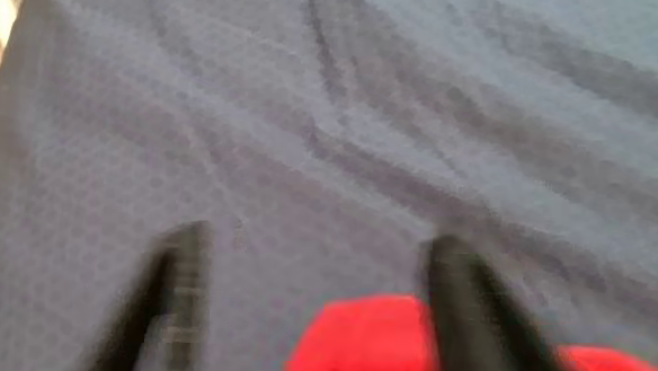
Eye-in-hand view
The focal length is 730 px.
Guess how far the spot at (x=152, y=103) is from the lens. 12.6 in
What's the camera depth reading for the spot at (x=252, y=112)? 12.2 in
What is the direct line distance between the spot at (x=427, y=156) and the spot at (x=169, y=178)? 4.0 in
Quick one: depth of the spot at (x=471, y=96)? 12.0 in
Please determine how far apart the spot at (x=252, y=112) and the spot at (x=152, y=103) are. 1.8 in
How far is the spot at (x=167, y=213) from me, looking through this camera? 11.1 in
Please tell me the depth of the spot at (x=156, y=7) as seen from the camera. 14.1 in
